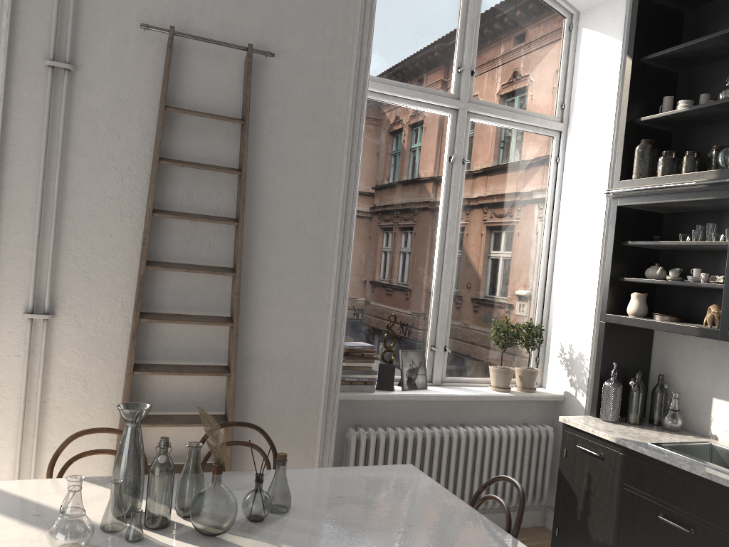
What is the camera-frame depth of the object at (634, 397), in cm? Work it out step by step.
Edge pixels: (639, 370), (634, 425)
True span across the line of sight ~ 32.4 cm
Span in pixels = sqrt((639 - 634)**2 + (425 - 370)**2) = 55 px
Focal length ~ 630 px
Distance = focal length * true span / span in pixels = 630 * 32.4 / 55 = 371.1 cm
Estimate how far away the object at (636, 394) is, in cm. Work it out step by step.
Edge pixels: (639, 370), (635, 424)
True span across the line of sight ~ 33.2 cm
Span in pixels = sqrt((639 - 635)**2 + (424 - 370)**2) = 54 px
Distance = focal length * true span / span in pixels = 630 * 33.2 / 54 = 387.3 cm
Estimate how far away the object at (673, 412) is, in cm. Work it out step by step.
Edge pixels: (673, 391), (673, 431)
True span across the line of sight ~ 22.9 cm
Span in pixels = 431 - 391 = 40 px
Distance = focal length * true span / span in pixels = 630 * 22.9 / 40 = 360.7 cm
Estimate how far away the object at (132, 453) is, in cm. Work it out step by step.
Edge pixels: (136, 402), (127, 517)
True span across the line of sight ~ 40.7 cm
Span in pixels = sqrt((136 - 127)**2 + (517 - 402)**2) = 115 px
Distance = focal length * true span / span in pixels = 630 * 40.7 / 115 = 223.0 cm
